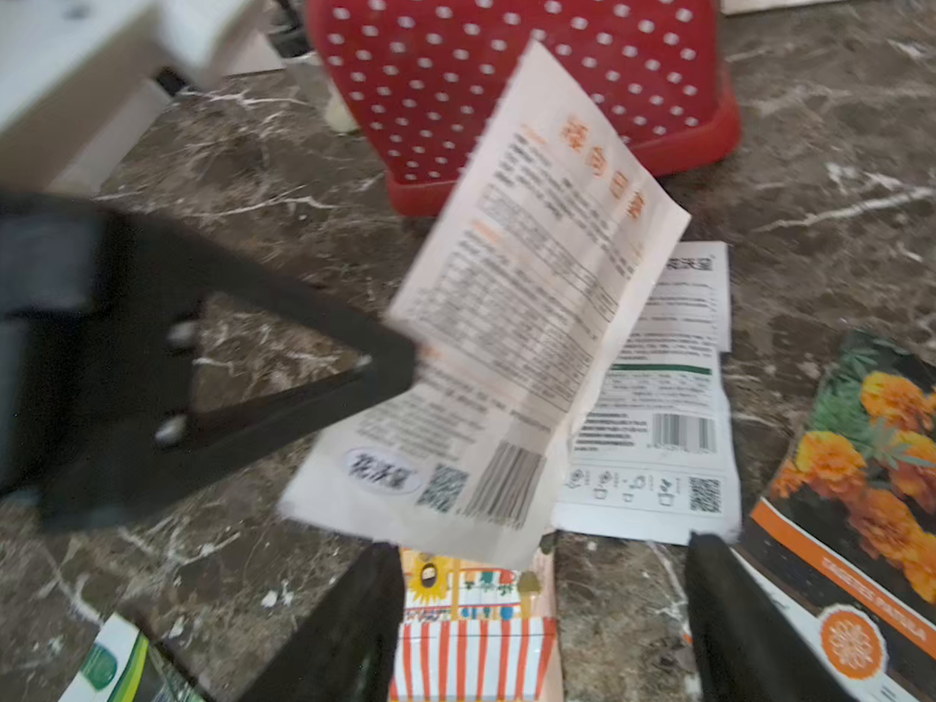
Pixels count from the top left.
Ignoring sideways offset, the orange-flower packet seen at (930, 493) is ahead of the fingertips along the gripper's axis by 10.2 centimeters.
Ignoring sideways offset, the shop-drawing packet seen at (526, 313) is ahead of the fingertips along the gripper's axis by 10.5 centimeters.
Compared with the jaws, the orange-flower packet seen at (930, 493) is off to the right.
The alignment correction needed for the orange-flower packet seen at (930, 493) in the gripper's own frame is 17.6 centimeters to the right and 9.5 centimeters down.
